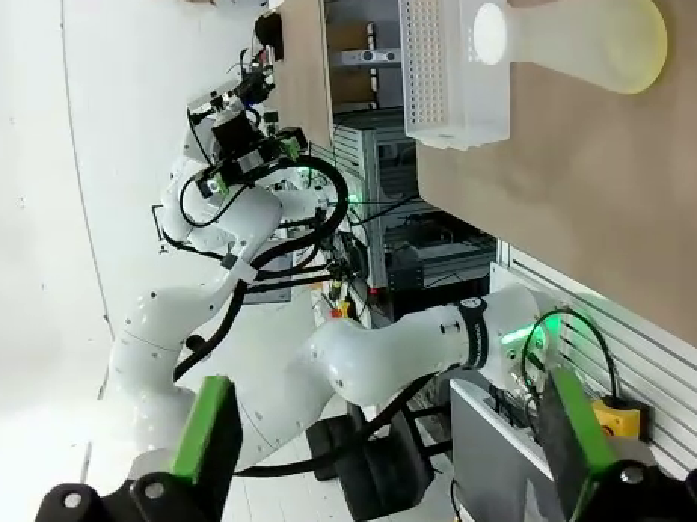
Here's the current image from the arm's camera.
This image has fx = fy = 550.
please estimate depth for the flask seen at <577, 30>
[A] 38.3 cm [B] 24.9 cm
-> A
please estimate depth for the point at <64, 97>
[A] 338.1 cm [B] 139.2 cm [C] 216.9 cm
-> A
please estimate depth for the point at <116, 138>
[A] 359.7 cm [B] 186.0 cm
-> A
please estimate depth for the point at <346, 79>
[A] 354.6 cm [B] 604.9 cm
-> A
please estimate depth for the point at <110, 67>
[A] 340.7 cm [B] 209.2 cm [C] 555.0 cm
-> A
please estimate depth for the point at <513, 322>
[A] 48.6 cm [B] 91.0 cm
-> B
